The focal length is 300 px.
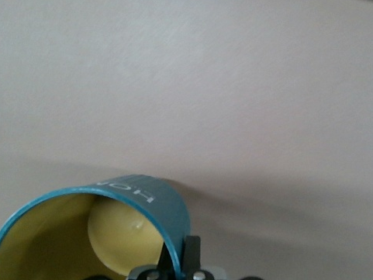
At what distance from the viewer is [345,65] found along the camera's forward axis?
0.752 ft

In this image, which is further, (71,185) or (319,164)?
(71,185)

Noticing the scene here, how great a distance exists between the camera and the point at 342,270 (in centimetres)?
24.1

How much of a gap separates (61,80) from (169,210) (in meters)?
0.16

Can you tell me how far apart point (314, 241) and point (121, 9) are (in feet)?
0.81

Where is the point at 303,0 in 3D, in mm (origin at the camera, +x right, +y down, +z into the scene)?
(91, -109, 229)

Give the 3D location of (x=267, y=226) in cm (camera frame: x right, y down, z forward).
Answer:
(6.8, 7.3, 24.6)

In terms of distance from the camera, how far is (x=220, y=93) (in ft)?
0.80

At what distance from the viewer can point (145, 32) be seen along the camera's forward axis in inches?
9.68

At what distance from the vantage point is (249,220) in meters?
0.25

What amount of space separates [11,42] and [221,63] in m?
0.18

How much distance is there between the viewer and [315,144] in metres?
0.24

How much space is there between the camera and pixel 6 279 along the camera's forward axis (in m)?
0.15

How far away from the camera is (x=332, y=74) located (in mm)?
231

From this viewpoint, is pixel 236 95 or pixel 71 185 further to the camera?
pixel 71 185

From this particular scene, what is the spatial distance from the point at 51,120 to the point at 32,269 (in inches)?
5.21

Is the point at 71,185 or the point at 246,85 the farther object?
the point at 71,185

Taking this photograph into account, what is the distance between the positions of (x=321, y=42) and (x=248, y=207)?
0.477ft

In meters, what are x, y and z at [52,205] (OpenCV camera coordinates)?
(-0.076, 0.037, 0.173)

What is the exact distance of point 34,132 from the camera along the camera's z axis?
0.26 meters

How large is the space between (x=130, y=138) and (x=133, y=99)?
1.29 inches
